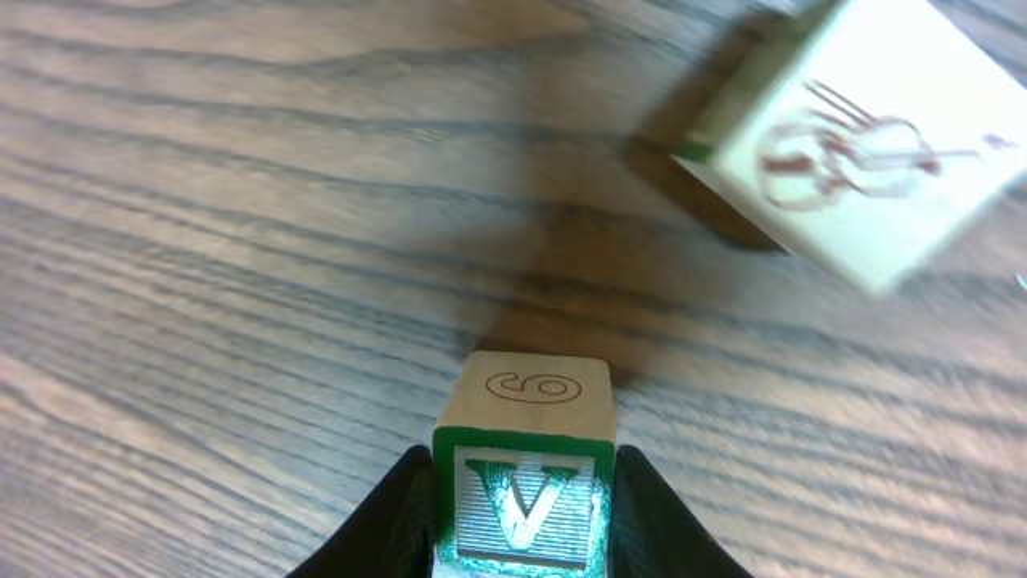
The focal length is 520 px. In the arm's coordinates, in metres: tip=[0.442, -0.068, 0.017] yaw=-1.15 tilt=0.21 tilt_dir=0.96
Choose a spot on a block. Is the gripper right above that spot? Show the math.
Block: pixel (522, 480)
Where the gripper would land: (510, 474)
Offset right in the picture ~ 0.003 m
Offset up in the picture ~ 0.006 m
Picture right, in the arm's axes = (cos(yaw), sin(yaw)) = (cos(-1.15), sin(-1.15)) = (0.408, -0.913)
Picture up, in the arm's axes = (-sin(yaw), cos(yaw)) = (0.913, 0.408)
Move = offset right * picture right + offset up * picture up = 0.003 * (0.408, -0.913) + 0.006 * (0.913, 0.408) = (0.007, 0.000) m
New position = tip + move = (0.442, -0.068) + (0.007, 0.000) = (0.449, -0.068) m
Length of the move = sqrt(0.007**2 + 0.000**2) = 0.007 m
Lined up (within 0.02 m)? 0.007 < 0.02, so yes
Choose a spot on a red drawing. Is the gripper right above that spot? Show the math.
Red drawing: pixel (843, 137)
Where the gripper would land: (510, 474)
Offset right in the picture ~ 0.043 m
Offset up in the picture ~ 0.059 m
Picture right, in the arm's axes = (cos(yaw), sin(yaw)) = (cos(-1.15), sin(-1.15)) = (0.408, -0.913)
Picture up, in the arm's axes = (-sin(yaw), cos(yaw)) = (0.913, 0.408)
Move = offset right * picture right + offset up * picture up = 0.043 * (0.408, -0.913) + 0.059 * (0.913, 0.408) = (0.071, -0.015) m
New position = tip + move = (0.442, -0.068) + (0.071, -0.015) = (0.513, -0.083) m
Length of the move = sqrt(0.071**2 + (-0.015)**2) = 0.073 m
Lined up (within 0.02 m)? 0.073 >= 0.02, so no
